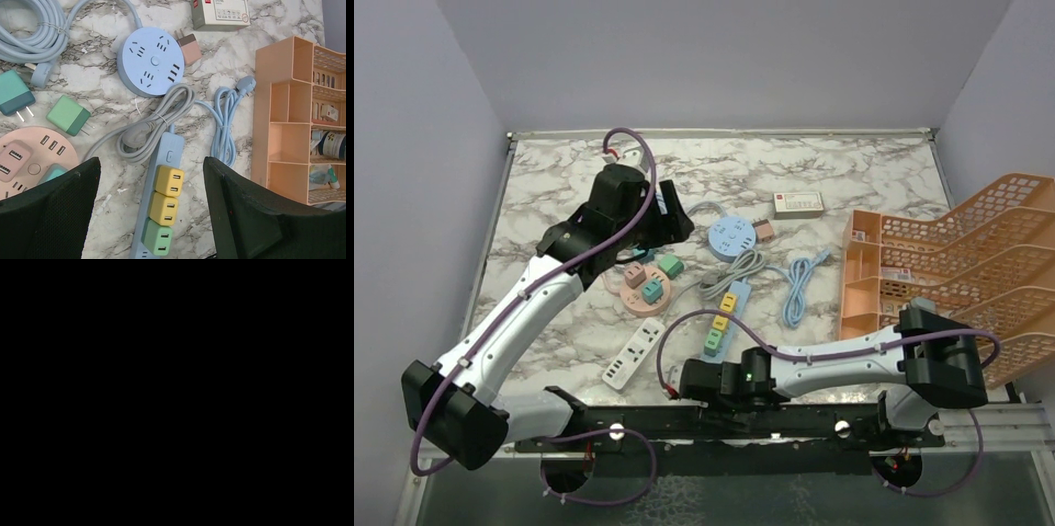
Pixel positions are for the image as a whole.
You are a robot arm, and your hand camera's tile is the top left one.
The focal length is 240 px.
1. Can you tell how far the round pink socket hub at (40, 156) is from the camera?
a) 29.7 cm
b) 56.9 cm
a)
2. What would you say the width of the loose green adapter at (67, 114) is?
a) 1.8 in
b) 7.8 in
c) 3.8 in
a)
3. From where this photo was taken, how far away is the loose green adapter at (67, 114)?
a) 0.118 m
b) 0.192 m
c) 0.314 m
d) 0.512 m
c)
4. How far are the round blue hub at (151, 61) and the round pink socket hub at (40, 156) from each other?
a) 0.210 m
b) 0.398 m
a)
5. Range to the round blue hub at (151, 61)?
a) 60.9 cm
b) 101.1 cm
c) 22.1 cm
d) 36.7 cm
d)
